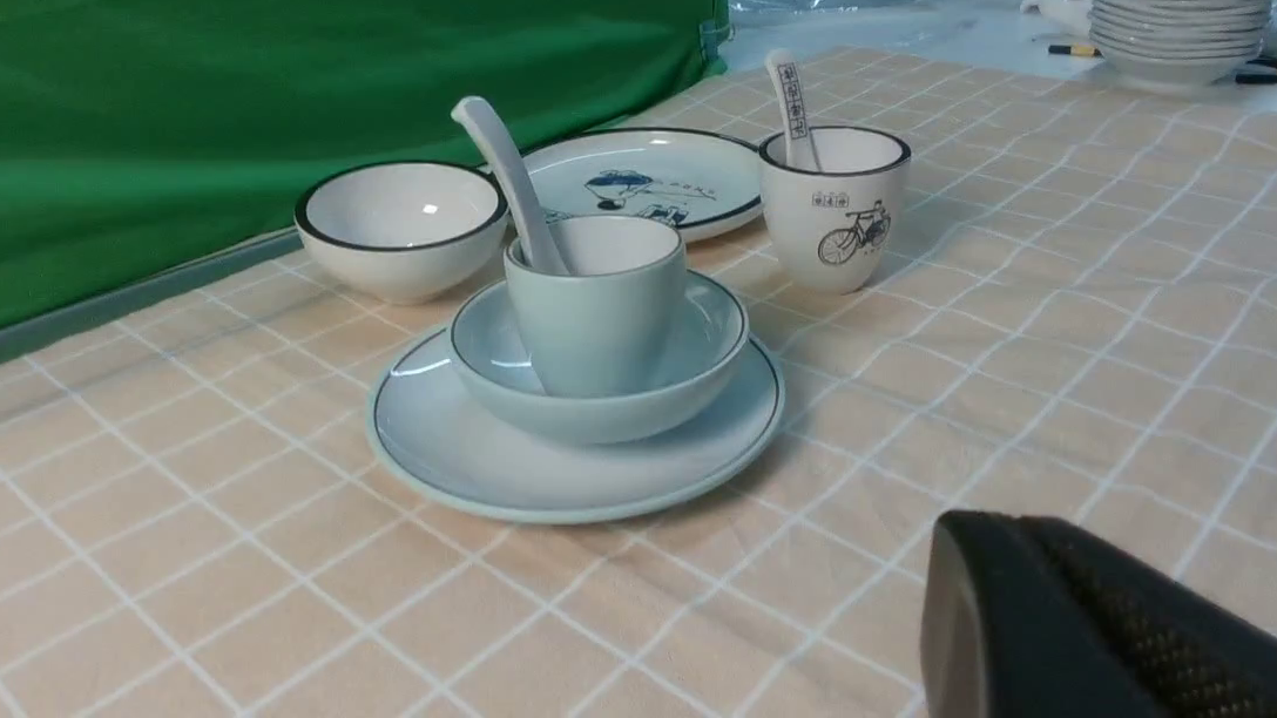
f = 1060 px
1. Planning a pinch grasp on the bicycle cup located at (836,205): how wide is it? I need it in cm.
6.9
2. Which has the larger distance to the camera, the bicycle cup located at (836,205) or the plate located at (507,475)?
bicycle cup
